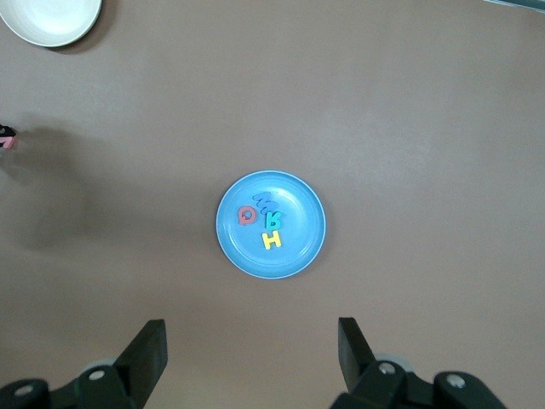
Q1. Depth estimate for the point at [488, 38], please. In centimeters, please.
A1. The depth of the point at [488, 38] is 56 centimeters.

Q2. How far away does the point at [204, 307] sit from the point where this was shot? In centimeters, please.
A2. The distance between the lens and the point at [204, 307] is 64 centimeters.

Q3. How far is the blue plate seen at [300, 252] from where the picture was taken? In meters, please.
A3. In this image, the depth of the blue plate seen at [300, 252] is roughly 0.61 meters.

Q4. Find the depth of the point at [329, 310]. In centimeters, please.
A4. Along the camera's viewing axis, the point at [329, 310] is 63 centimeters out.

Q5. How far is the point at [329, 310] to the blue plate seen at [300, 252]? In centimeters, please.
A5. distance from the point at [329, 310] to the blue plate seen at [300, 252] is roughly 13 centimeters

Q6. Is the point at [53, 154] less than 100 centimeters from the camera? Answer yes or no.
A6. yes

